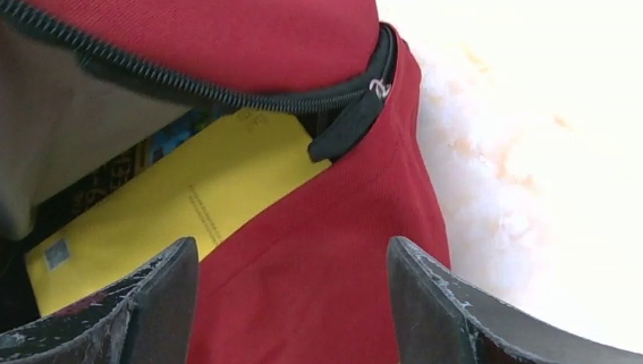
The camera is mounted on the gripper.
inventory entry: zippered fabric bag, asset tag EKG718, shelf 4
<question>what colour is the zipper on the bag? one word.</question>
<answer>black</answer>
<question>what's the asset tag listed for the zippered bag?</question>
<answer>the asset tag is EKG718.</answer>
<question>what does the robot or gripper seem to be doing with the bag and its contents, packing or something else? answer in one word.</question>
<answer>packing</answer>
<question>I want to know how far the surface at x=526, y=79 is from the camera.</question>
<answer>Around 38.6 cm.</answer>
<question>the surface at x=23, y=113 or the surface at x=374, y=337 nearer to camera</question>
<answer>The surface at x=23, y=113.</answer>
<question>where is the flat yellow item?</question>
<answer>it's inside the open zippered bag.</answer>
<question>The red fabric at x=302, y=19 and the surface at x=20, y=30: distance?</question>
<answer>Around 9.1 cm.</answer>
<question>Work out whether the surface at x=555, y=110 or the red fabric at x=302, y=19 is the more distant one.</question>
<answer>The surface at x=555, y=110.</answer>
